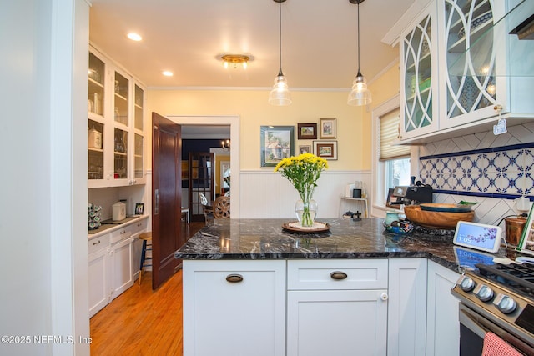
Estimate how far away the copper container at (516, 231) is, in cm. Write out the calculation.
Edge pixels: (515, 216), (515, 246)
Physical size ≈ 15.5 cm
Apparent size = 246 - 216 = 30 px
Focal length ≈ 250 px
Depth = focal length × physical size / apparent size = 250 × 15.5 / 30 = 129.2 cm
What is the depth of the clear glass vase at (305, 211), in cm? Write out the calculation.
Edge pixels: (311, 199), (311, 226)
Physical size ≈ 18.9 cm
Apparent size = 226 - 199 = 27 px
Depth = focal length × physical size / apparent size = 250 × 18.9 / 27 = 175.0 cm
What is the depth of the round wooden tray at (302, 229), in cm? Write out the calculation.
Edge pixels: (282, 227), (329, 227)
Physical size ≈ 32.4 cm
Apparent size = 329 - 282 = 47 px
Depth = focal length × physical size / apparent size = 250 × 32.4 / 47 = 172.3 cm
